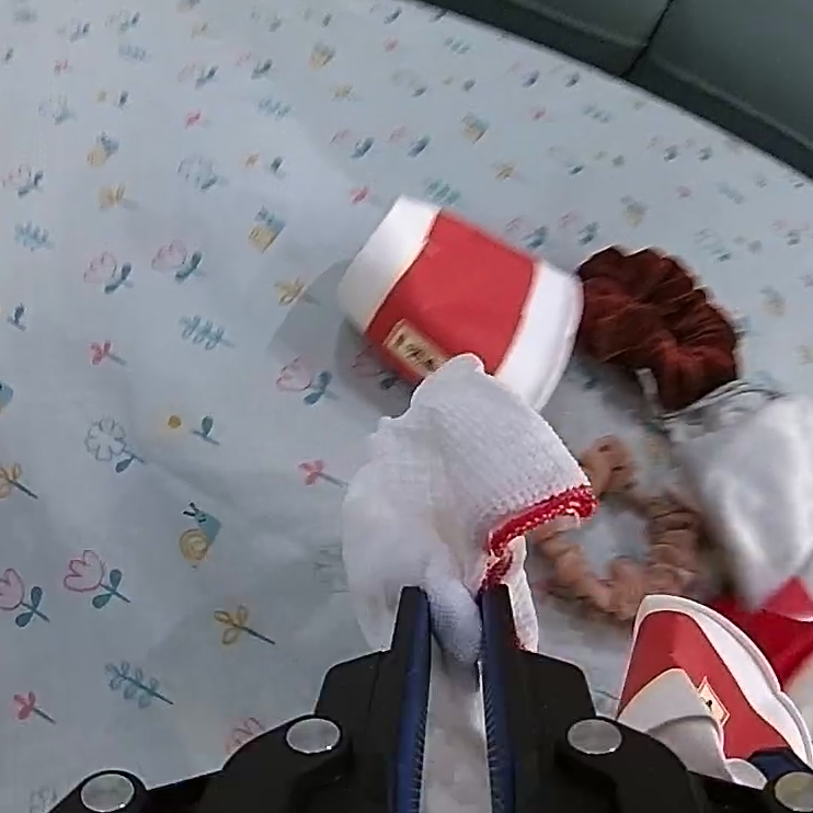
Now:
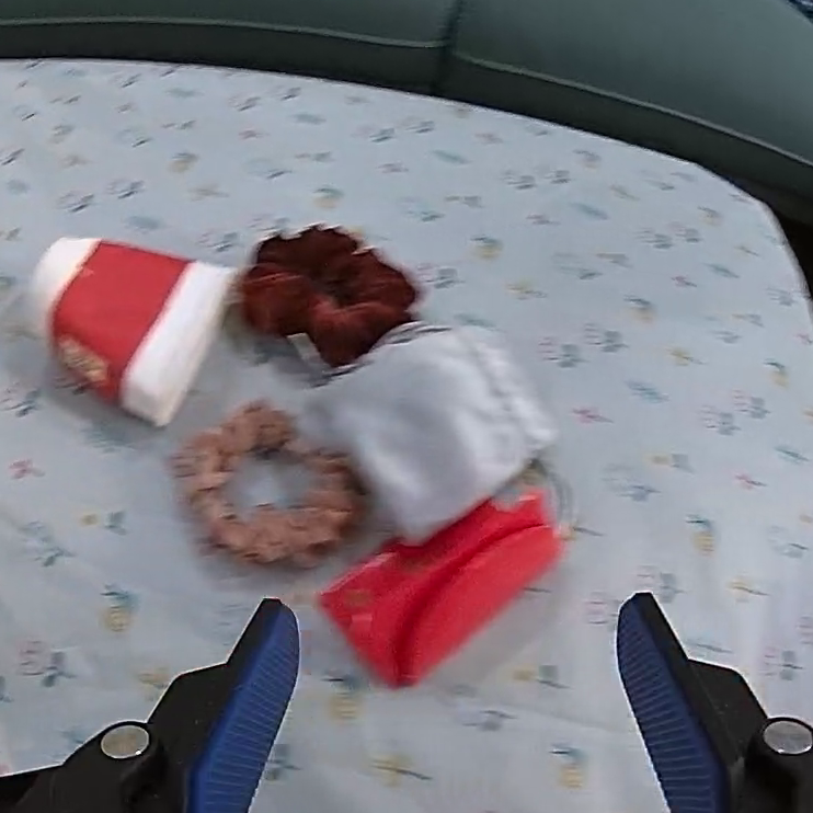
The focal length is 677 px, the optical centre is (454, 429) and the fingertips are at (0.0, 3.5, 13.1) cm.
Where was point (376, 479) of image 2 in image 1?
[733, 545]
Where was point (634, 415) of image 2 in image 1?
out of view
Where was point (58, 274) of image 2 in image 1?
[399, 243]
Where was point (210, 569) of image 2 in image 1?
[546, 618]
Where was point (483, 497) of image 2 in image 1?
[795, 568]
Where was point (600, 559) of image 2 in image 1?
out of view
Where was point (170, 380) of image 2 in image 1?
[537, 400]
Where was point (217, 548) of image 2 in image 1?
[560, 597]
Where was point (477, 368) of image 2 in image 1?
[805, 442]
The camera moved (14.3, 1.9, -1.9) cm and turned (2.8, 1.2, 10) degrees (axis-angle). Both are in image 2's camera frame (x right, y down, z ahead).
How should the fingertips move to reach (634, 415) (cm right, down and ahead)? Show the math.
Same point in image 1: out of view, so can't triangulate
Depth by eye: about 34.5 cm
Right of the camera: about 9.4 cm
Down from the camera: about -0.7 cm
Offset = (right, down, depth) - fingertips = (9.4, -0.7, 34.5) - (0.0, 3.5, 13.1) = (9.4, -4.2, 21.4) cm
If I closed now, would that point be between the fingertips? no
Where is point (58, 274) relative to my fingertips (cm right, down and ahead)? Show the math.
Same point in image 1: (399, 243)
Lens distortion: too large to triangulate
Depth by eye: about 26.0 cm
Right of the camera: about -17.7 cm
Down from the camera: about -6.9 cm
Offset = (right, down, depth) - fingertips = (-17.7, -6.9, 26.0) - (0.0, 3.5, 13.1) = (-17.7, -10.4, 12.9) cm
If I closed now, would that point be between the fingertips? no
